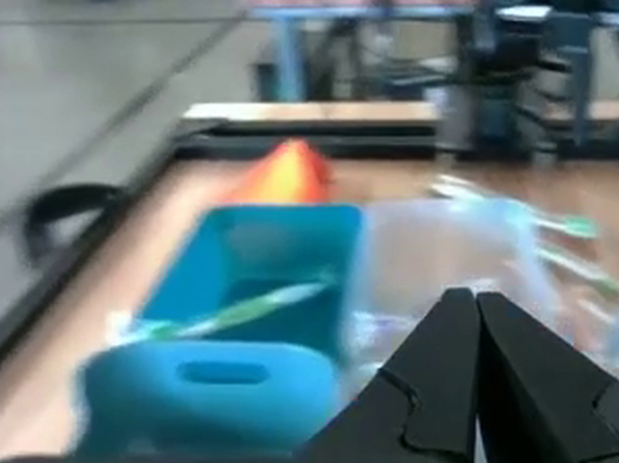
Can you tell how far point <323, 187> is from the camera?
621 millimeters
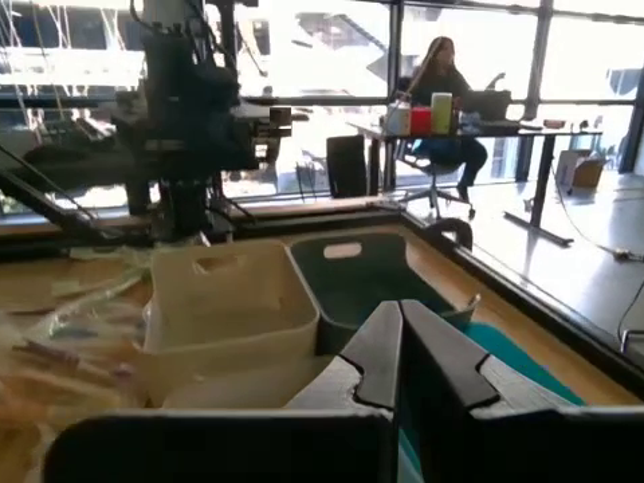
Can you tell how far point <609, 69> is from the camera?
4131 millimeters
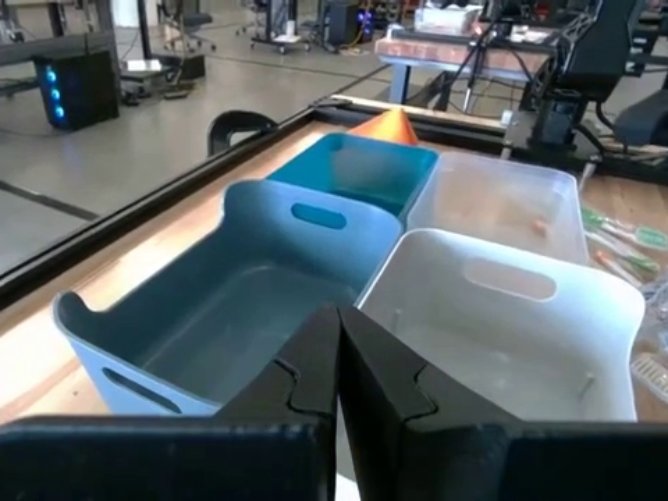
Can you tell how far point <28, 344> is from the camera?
294 millimeters
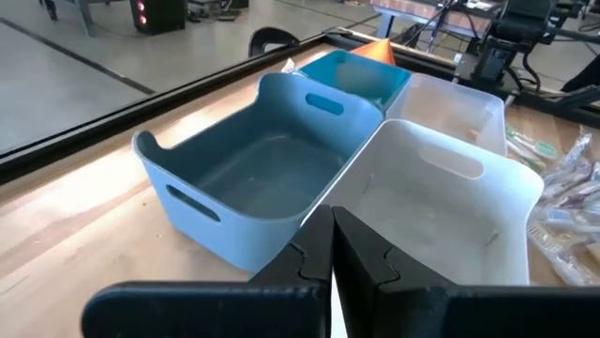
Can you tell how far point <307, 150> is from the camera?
364 millimeters
